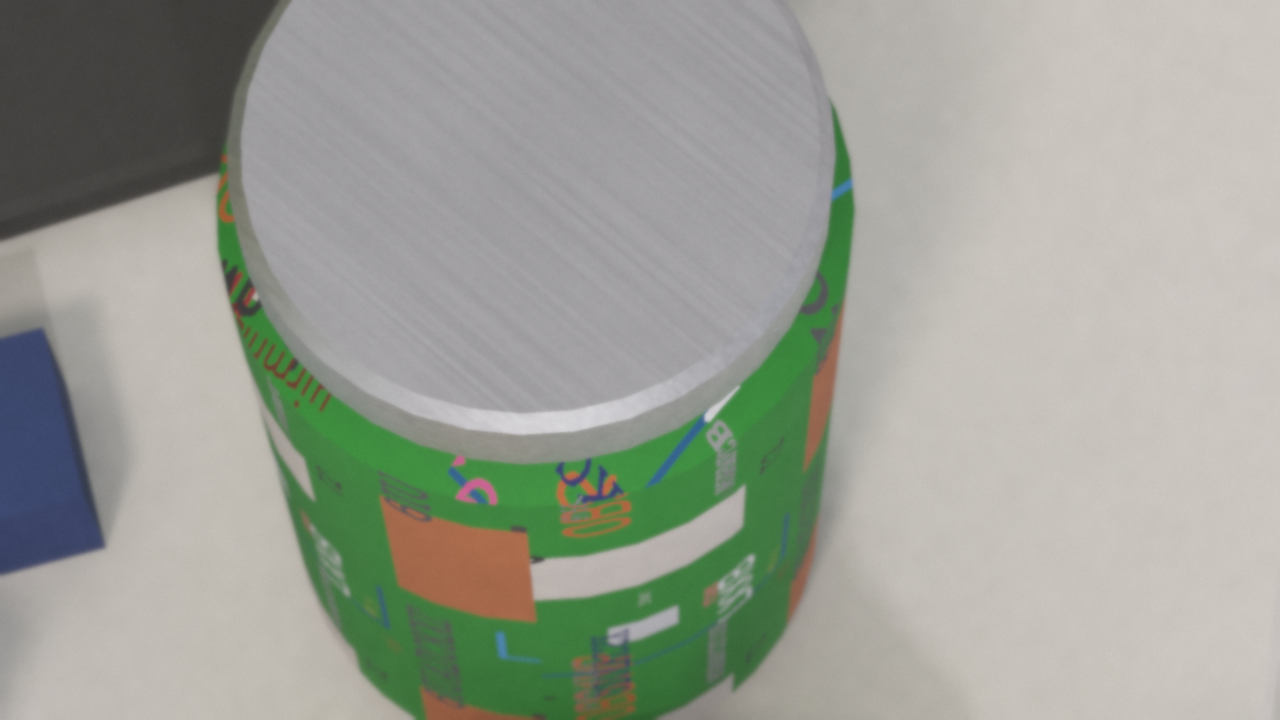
1. How far from the camera would you say the spot at [33, 505] is?
Approx. 592 mm.
2. What's the camera depth reading for the jar at [543, 337]?
Approx. 469 mm.
3. Which is the more distant of the spot at [982, 172] and the spot at [588, 98]?
The spot at [982, 172].
4. the depth at the spot at [597, 239]?
Approx. 474 mm.
